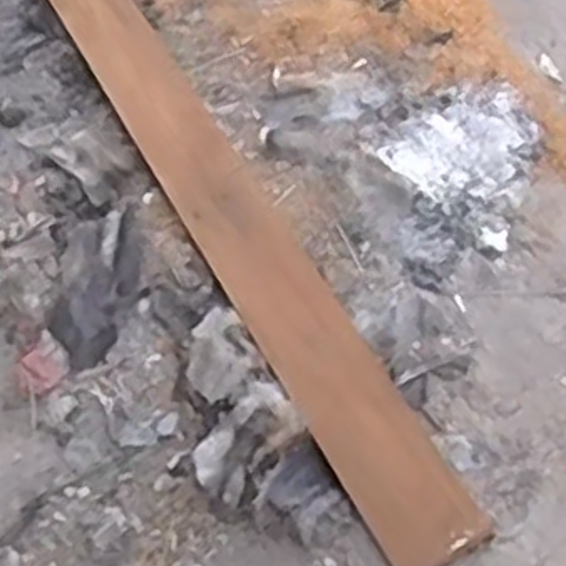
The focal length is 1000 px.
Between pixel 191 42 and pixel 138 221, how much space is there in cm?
43.3

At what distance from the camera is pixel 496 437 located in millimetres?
1534

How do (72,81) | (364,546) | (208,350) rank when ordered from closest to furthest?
(364,546)
(208,350)
(72,81)

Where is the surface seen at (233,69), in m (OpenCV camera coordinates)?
(-0.098, -0.420, 1.938)

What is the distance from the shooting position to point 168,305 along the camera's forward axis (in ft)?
5.656

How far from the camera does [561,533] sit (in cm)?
145.3

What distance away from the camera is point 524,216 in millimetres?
1714

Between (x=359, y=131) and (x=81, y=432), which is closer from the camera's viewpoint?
(x=81, y=432)

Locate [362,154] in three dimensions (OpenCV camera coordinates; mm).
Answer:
(146, -235, 1813)

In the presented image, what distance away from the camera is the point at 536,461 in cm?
150.9

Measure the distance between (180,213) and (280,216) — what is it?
0.181 metres

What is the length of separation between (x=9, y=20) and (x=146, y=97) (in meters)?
0.458

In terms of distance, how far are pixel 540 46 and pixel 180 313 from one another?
2.839 feet

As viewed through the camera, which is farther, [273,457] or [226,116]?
[226,116]

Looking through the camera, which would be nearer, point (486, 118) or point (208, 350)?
point (208, 350)

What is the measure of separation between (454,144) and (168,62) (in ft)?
1.852

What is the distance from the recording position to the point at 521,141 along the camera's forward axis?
1777 millimetres

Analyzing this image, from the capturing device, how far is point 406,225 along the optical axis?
1.732 m

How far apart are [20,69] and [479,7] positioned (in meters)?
0.943

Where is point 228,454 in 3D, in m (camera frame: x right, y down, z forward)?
(-0.082, 0.259, 1.561)

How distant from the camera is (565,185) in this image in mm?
1729

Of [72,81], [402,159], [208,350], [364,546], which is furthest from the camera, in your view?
[72,81]

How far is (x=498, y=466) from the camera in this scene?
1512mm
